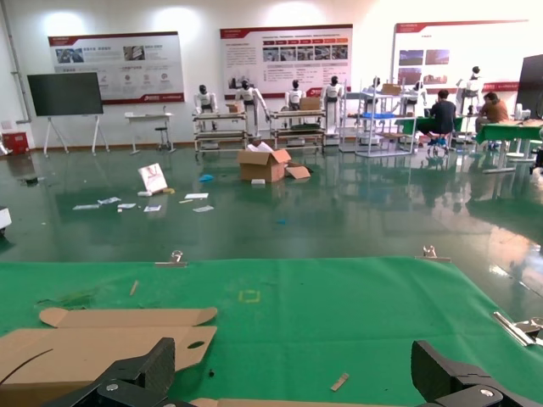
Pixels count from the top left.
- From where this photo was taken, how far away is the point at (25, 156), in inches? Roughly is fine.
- Around 247 in.
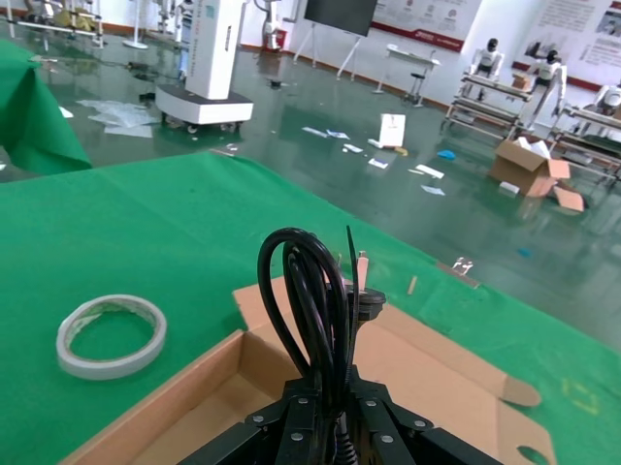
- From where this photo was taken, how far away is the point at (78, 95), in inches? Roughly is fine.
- Around 117 in.
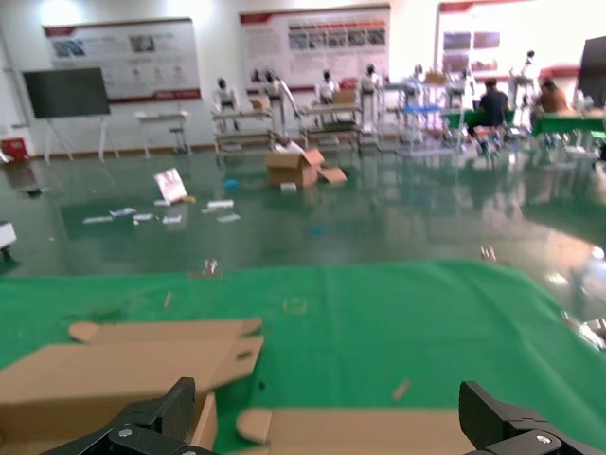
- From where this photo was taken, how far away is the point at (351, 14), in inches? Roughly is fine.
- Around 239 in.
